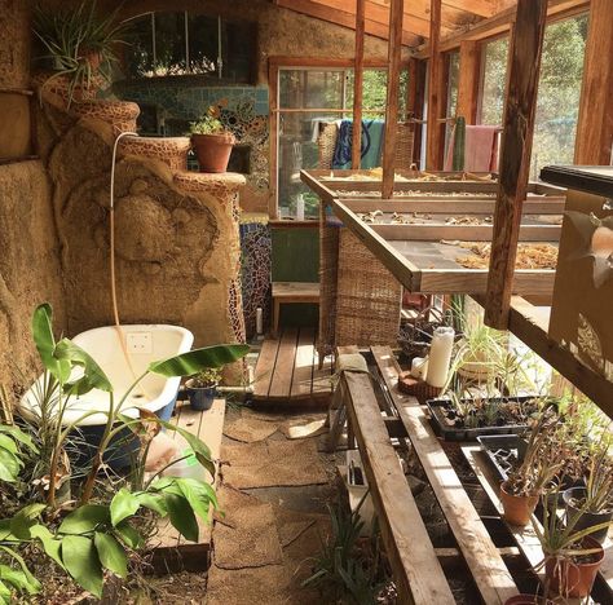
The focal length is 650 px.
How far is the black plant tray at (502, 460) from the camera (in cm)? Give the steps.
Opposite edges: (503, 434), (503, 480)
Real size ≈ 17.0 cm
Size in the image = 480 - 434 = 46 px
Distance from the camera = focal length · real size / size in the image = 650 · 17.0 / 46 = 240.2 cm
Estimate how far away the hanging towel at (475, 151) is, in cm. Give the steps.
Opposite edges: (446, 152), (499, 152)
Real size ≈ 32.1 cm
Size in the image = 499 - 446 = 53 px
Distance from the camera = focal length · real size / size in the image = 650 · 32.1 / 53 = 393.7 cm
